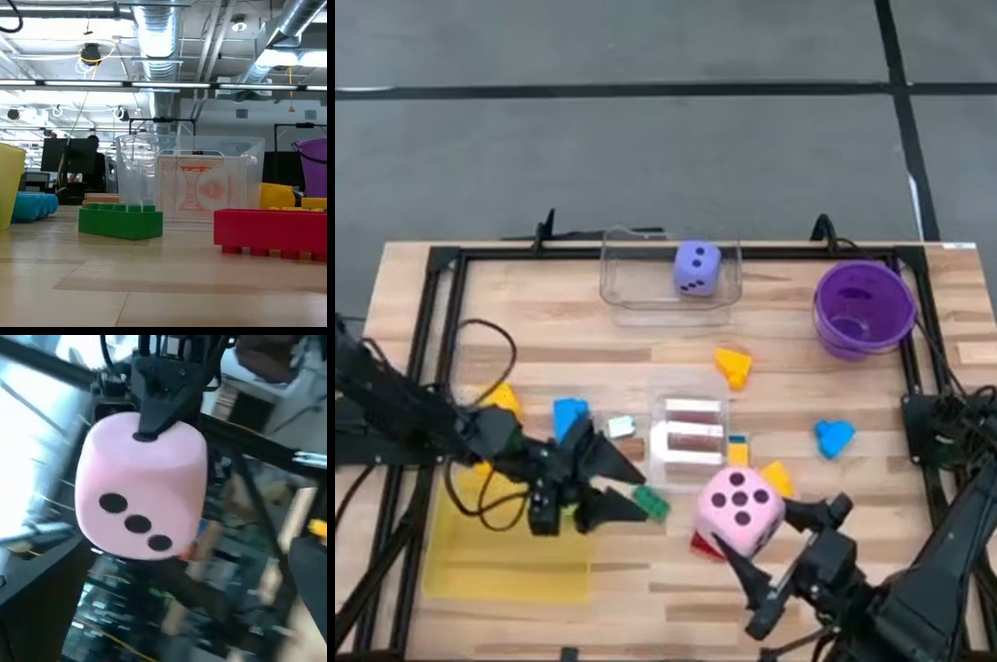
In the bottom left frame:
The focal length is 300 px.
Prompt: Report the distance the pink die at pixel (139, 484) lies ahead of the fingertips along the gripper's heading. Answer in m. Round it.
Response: 0.07 metres

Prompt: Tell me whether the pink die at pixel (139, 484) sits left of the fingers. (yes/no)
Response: yes

